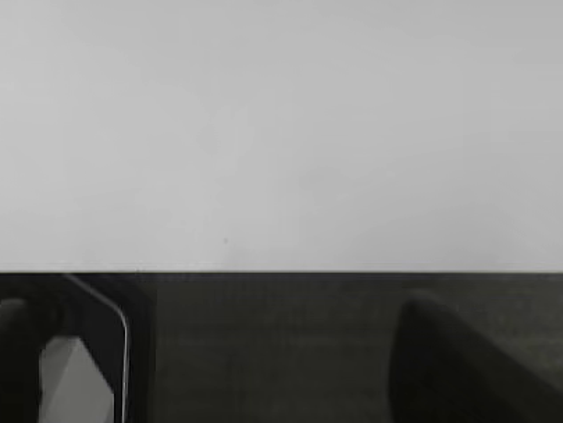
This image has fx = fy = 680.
How much further from the lens than point (548,153) is point (239,329)? Use a full sentence.
=> Point (239,329) sits deeper in the scene than point (548,153), by 0.835 metres.
how far apart point (228,110) and point (249,252)
Use a full sentence.
=> Going straight from point (228,110) to point (249,252) covers 0.059 metres.
Distance from camera to point (28,6): does it exceed 0.17 metres? True or false?
=> True
Estimate the distance from the camera to point (338,202). Use a full sentence.
=> Relative to the camera, point (338,202) sits at a depth of 0.284 metres.
Taking point (15,398) as the reference, how far behind it is point (249,252) in depth? Use a full sentence.
=> Measured from the camera, point (249,252) sits behind point (15,398) by 0.175 metres.
How far into the scene is point (228,110), counting from the camera? Use a full sentence.
=> The camera sees point (228,110) at a depth of 0.280 metres.
